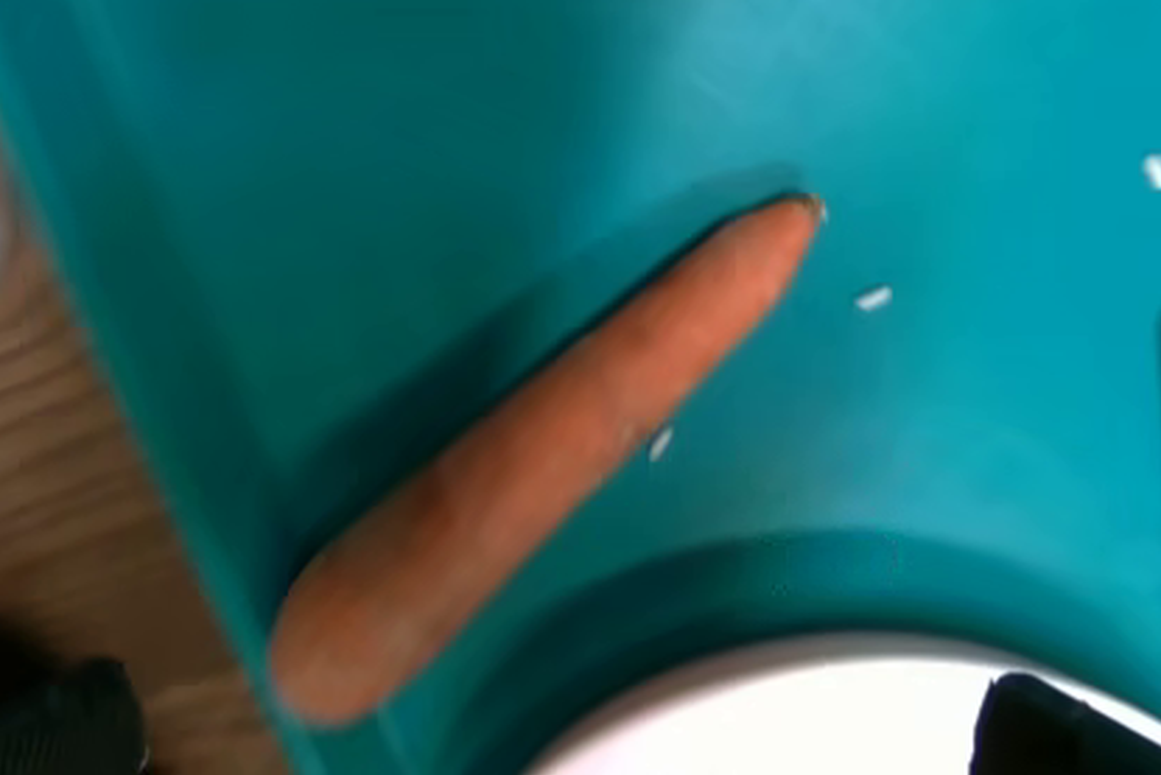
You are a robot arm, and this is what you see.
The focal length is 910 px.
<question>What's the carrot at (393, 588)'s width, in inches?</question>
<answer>approx. 0.8 inches</answer>
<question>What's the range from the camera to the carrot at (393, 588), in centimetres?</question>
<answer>approx. 15.9 centimetres</answer>
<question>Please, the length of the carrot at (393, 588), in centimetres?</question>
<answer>approx. 12.6 centimetres</answer>
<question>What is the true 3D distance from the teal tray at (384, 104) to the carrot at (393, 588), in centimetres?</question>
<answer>approx. 8.3 centimetres</answer>
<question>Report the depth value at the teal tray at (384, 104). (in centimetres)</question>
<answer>approx. 15.3 centimetres</answer>
